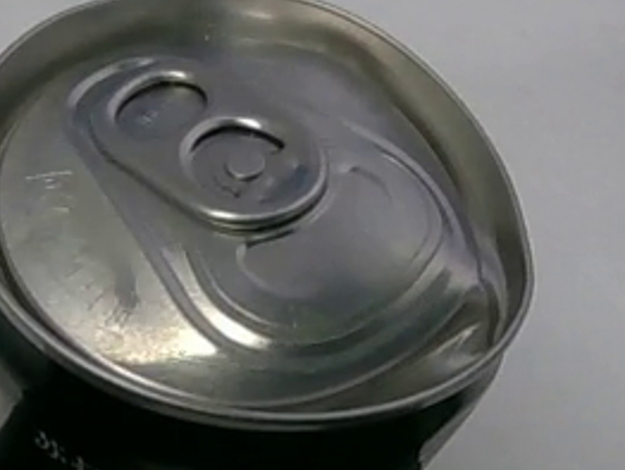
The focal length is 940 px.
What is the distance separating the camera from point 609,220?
0.28 metres

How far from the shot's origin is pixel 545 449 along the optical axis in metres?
0.25

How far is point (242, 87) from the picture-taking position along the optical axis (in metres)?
0.09

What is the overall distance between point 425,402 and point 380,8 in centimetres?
23.4

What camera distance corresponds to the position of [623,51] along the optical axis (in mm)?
312

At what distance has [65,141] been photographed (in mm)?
87

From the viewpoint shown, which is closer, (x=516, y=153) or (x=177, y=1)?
(x=177, y=1)

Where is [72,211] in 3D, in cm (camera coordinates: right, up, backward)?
(-2.1, 0.2, -8.3)

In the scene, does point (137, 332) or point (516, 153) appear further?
point (516, 153)

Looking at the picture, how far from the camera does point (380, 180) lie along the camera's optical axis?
8.7 cm

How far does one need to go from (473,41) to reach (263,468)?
24.0 centimetres

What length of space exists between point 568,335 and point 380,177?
0.621ft

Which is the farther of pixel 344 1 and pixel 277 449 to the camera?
pixel 344 1

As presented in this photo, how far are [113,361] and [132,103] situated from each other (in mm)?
27

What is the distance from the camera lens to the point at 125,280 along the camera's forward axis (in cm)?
7.9

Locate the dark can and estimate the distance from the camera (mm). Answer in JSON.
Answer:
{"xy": [237, 232], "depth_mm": 81}

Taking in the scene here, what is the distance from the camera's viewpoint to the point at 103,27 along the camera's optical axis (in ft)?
0.31

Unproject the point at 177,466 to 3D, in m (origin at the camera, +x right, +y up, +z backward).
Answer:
(-0.012, -0.020, -0.079)
